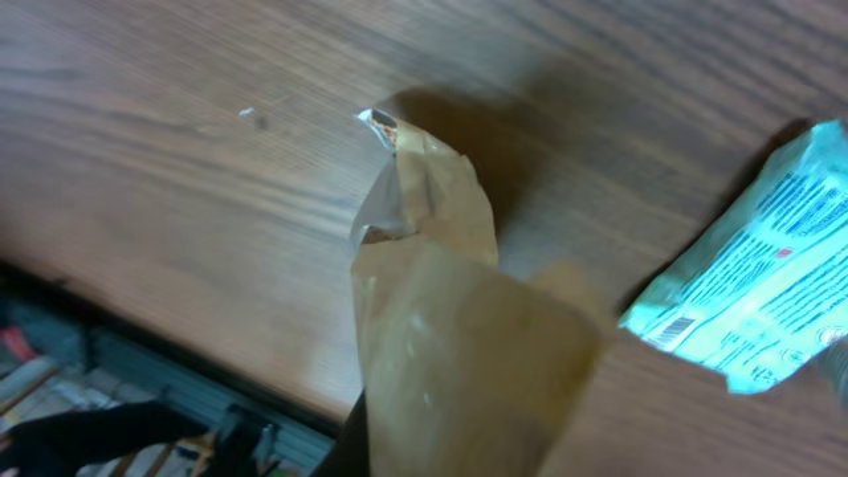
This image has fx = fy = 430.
* **fingertips → the small teal plastic packet at 743,309:** 7.0 in
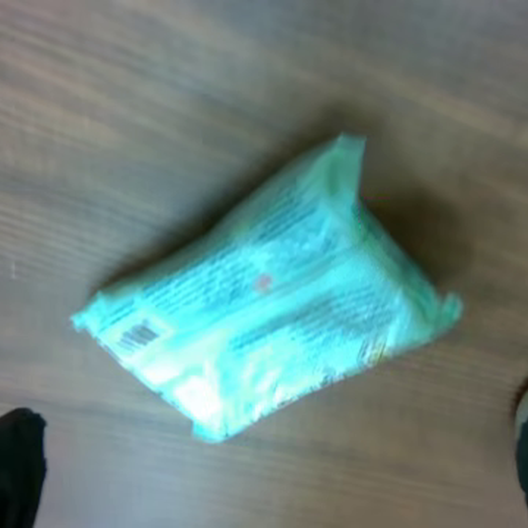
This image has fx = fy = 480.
* **fingertips → the pale green packet at 291,299:** 2.4 in
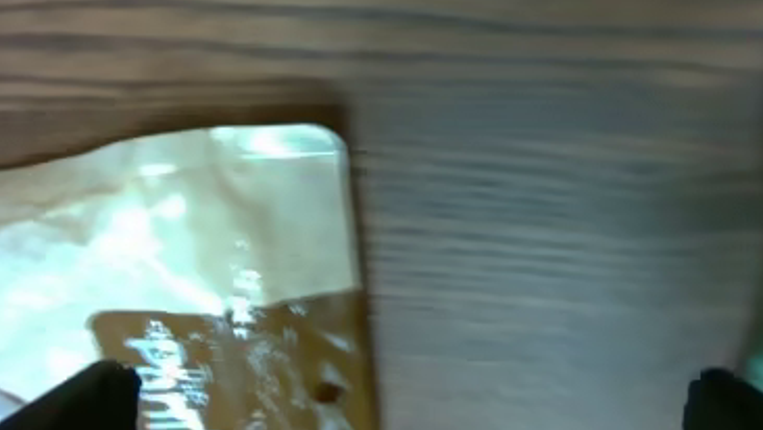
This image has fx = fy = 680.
* **fingertips → the packet at 153,251:** 4.1 in
